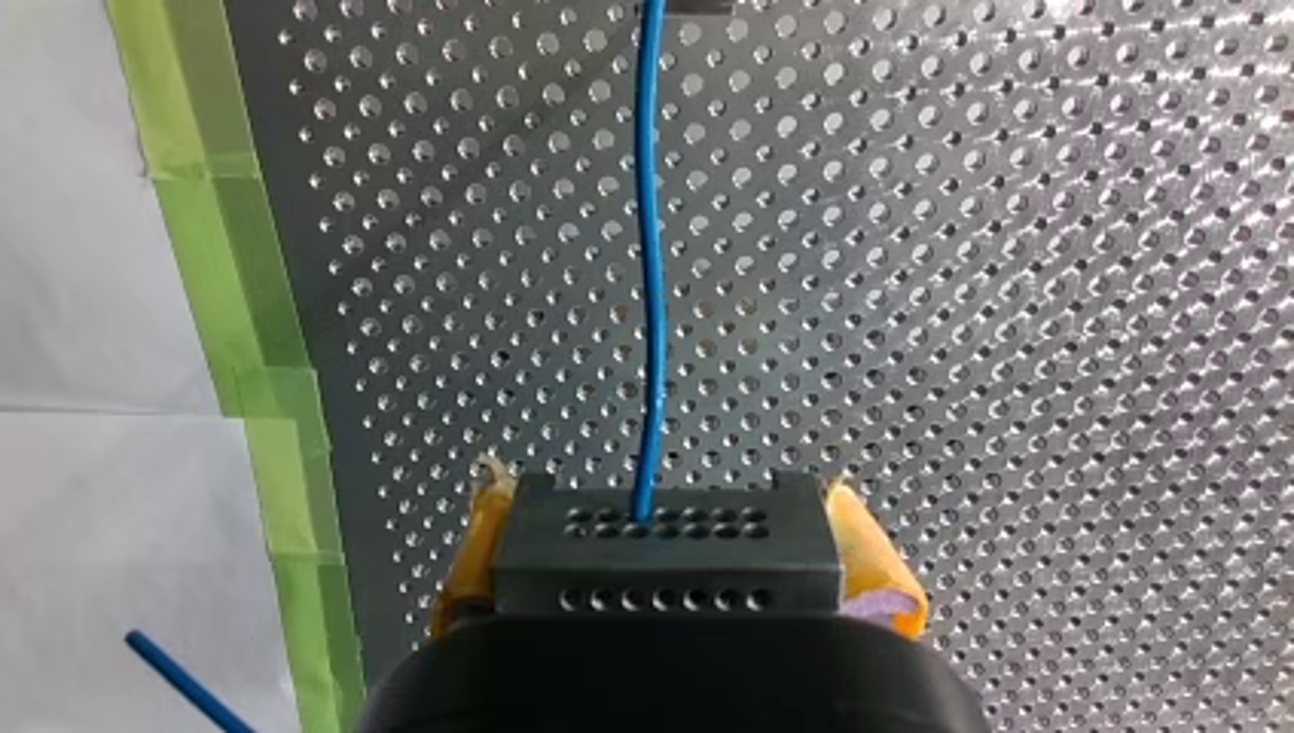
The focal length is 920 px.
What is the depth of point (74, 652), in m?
0.543
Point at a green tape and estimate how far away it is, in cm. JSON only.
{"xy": [172, 32], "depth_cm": 39.0}
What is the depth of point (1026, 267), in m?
0.421
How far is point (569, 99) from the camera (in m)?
0.396
